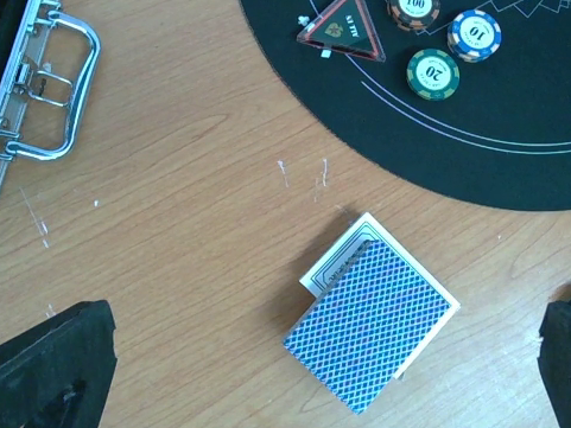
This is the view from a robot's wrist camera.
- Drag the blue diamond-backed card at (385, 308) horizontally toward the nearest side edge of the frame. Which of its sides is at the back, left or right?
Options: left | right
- left
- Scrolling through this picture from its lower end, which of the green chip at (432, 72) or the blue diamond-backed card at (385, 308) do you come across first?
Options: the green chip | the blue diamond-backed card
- the blue diamond-backed card
